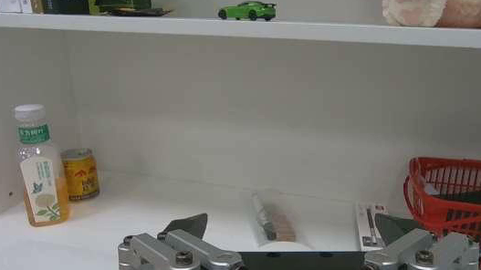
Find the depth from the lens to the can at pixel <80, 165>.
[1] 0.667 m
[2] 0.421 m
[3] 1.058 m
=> [1]
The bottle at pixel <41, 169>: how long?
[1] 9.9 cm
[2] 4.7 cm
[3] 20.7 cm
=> [3]
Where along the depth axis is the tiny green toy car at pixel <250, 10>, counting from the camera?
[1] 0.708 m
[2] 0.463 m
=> [2]
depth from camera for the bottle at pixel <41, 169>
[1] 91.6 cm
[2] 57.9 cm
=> [2]
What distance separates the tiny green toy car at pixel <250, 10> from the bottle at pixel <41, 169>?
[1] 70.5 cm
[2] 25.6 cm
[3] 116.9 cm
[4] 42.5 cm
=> [4]
